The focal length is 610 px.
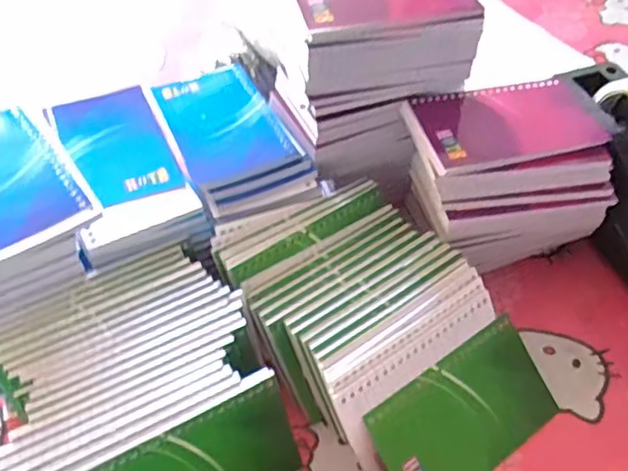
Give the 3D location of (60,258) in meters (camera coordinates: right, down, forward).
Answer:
(-0.161, 0.014, 0.388)

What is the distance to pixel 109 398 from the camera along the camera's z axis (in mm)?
349

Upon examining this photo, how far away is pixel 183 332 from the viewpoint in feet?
1.247

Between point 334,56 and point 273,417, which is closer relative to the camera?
point 273,417

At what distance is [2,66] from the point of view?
26.36 inches

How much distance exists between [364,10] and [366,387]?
0.263 metres

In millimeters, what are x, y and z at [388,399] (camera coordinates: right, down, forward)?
(47, 102, 378)

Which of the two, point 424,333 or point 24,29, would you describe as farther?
point 24,29

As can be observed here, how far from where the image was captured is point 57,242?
15.17 inches

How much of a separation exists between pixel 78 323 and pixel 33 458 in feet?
0.271

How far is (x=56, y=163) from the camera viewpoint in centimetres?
41.5

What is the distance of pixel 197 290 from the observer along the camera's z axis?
1.306 ft

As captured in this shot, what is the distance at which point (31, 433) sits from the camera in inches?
13.08

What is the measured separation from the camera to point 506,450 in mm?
397

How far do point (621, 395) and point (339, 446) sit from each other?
0.203 m

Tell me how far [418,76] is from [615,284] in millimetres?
234

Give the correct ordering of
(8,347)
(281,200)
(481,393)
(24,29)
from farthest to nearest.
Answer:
(24,29) > (281,200) > (481,393) > (8,347)

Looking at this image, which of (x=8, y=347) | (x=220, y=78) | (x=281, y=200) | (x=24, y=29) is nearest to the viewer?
(x=8, y=347)

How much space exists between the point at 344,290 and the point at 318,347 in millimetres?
47

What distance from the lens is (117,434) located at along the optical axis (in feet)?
1.093

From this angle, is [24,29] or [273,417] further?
[24,29]

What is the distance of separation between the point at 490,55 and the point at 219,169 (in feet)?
1.505

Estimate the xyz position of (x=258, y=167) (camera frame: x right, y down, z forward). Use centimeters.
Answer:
(-4.1, -5.0, 44.4)
